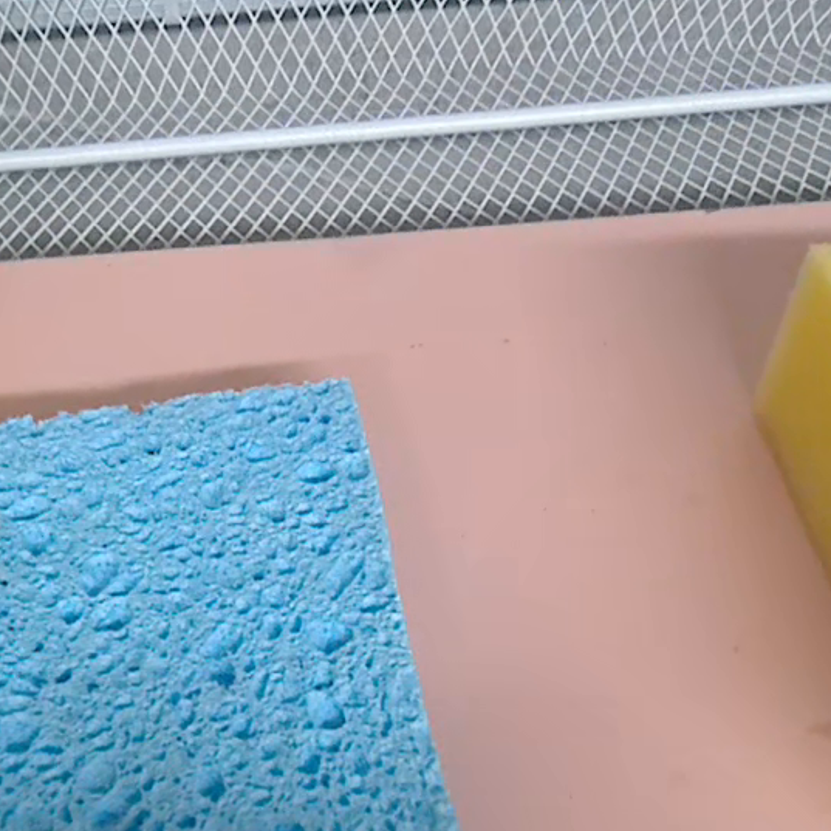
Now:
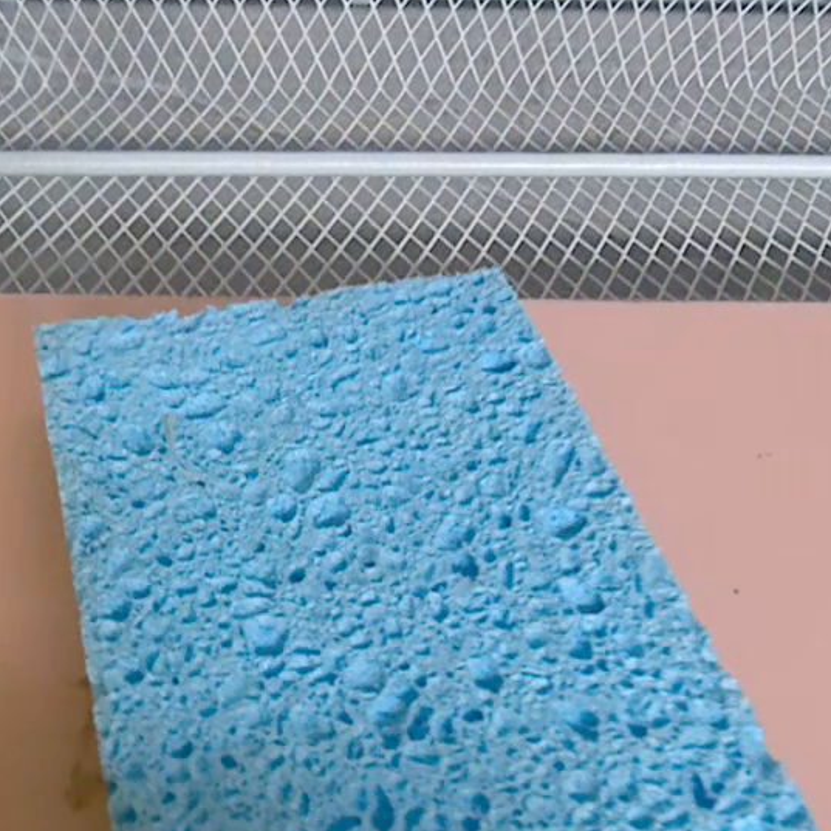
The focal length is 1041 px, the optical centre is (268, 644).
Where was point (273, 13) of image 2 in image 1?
[98, 39]
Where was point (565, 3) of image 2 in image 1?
[351, 6]
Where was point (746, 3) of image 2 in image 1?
out of view
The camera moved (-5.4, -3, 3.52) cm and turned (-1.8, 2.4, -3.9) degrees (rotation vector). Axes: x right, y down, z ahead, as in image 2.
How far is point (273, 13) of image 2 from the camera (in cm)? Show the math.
In image 1: (98, 39)
Lens distortion: small, but non-square pixels can throw off triangulation
Depth ~ 27.7 cm
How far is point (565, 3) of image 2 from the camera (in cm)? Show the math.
In image 1: (351, 6)
Lens distortion: small, but non-square pixels can throw off triangulation
Depth ~ 28.0 cm
